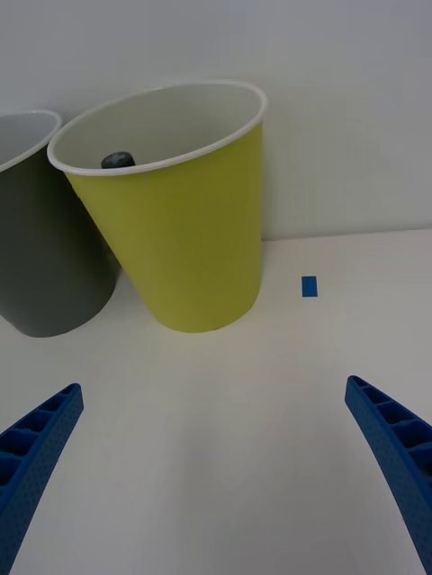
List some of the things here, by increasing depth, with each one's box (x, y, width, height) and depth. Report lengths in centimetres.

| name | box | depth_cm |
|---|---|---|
| yellow-green paper cup | [48, 81, 219, 251] | 26.3 |
| black cylindrical object | [101, 152, 35, 17] | 38.4 |
| dark gray cup | [0, 111, 116, 226] | 40.4 |
| blue rectangular sticker | [302, 276, 16, 21] | 46.0 |

